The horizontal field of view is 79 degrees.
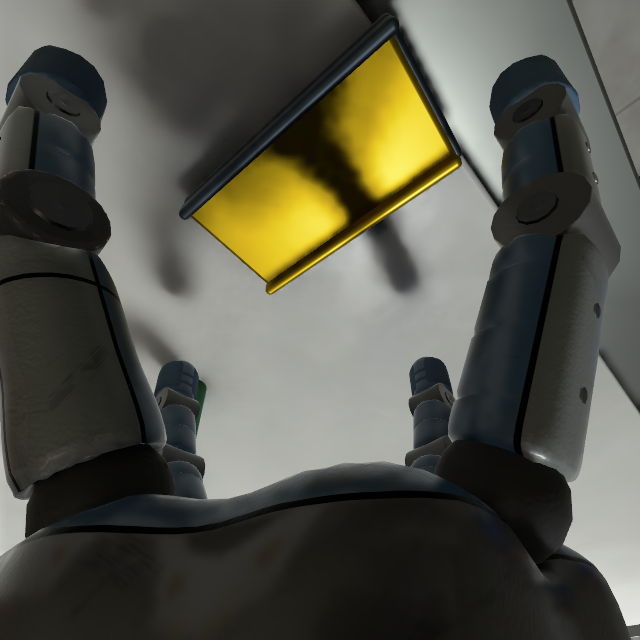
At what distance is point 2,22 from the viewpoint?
10.8 centimetres

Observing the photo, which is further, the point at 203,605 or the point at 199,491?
the point at 199,491

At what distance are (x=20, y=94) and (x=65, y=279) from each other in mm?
40

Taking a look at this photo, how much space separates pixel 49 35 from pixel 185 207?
0.058m

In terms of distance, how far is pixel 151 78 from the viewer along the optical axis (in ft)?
0.389

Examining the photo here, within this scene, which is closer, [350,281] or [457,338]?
[350,281]

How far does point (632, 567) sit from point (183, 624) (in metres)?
0.770

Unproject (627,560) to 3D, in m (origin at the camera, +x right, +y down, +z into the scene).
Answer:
(0.420, 0.328, 0.524)

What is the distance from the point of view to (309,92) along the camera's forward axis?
0.366 feet

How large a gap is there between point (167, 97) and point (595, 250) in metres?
0.126

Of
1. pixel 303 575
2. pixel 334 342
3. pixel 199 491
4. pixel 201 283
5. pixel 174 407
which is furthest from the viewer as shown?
pixel 334 342

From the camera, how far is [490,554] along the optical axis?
0.102ft

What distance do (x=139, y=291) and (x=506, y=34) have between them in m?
0.172

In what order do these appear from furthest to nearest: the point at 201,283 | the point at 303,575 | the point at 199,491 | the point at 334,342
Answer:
the point at 334,342 → the point at 201,283 → the point at 199,491 → the point at 303,575

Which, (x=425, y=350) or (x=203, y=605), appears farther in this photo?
(x=425, y=350)

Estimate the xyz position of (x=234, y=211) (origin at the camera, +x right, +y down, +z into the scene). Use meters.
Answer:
(-0.030, -0.038, 0.136)

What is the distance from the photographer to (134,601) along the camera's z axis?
3.2 cm

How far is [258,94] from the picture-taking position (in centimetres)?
12.3

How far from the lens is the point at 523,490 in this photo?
0.043 metres

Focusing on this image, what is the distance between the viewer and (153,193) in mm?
144

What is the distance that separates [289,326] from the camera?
19.4cm

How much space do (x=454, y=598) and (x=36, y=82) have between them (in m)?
0.097

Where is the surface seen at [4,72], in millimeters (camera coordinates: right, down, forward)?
(-95, -75, 116)
